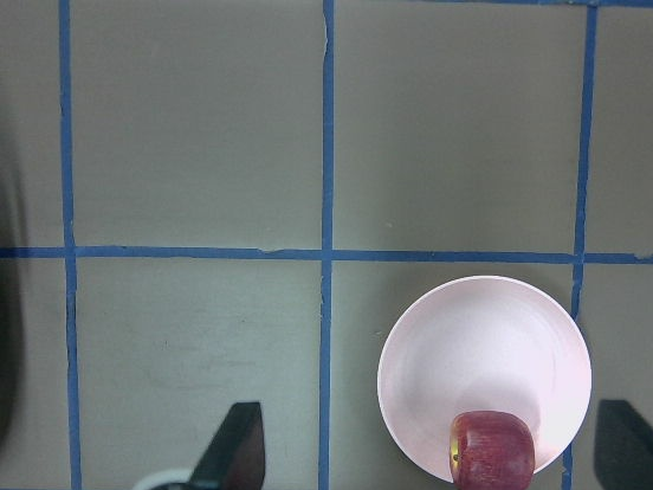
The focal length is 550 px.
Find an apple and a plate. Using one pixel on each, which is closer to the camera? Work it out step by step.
Apple: pixel (492, 461), depth ≈ 46.0 cm
Plate: pixel (485, 342), depth ≈ 52.9 cm
Compare the depths: 46.0 < 52.9
Closer to the camera: apple
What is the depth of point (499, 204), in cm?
52.1
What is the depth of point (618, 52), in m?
0.511
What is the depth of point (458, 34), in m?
0.506
